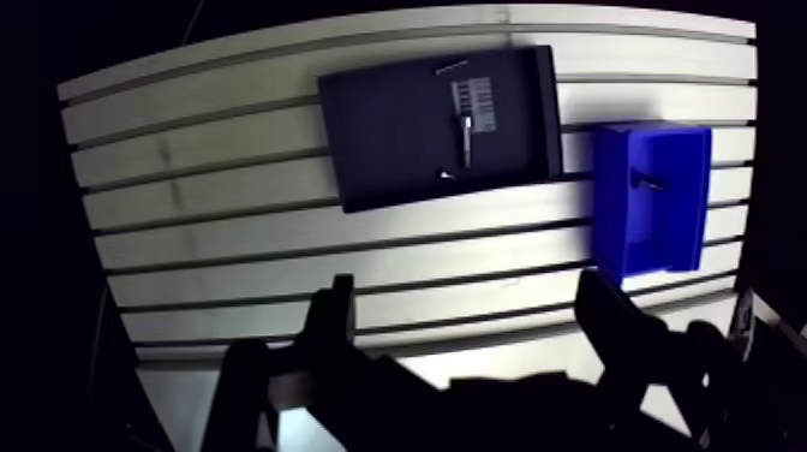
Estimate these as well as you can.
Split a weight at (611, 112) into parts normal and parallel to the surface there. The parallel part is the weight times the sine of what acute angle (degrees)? 0°
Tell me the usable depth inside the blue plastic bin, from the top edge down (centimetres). 7 centimetres
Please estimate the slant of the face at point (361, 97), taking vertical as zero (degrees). 89°
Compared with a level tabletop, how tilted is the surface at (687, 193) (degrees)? 87°
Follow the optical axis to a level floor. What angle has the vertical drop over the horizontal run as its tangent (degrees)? 70°
